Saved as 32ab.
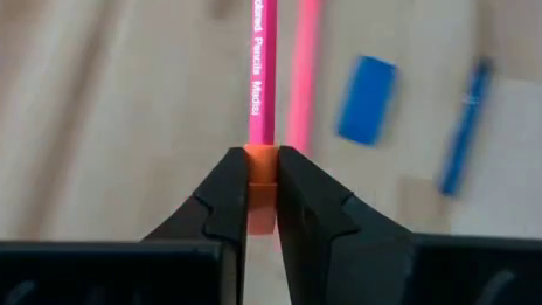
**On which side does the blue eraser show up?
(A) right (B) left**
A

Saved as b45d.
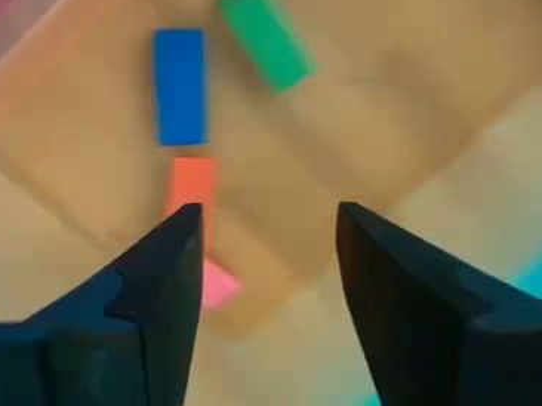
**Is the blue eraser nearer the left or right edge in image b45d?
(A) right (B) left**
B

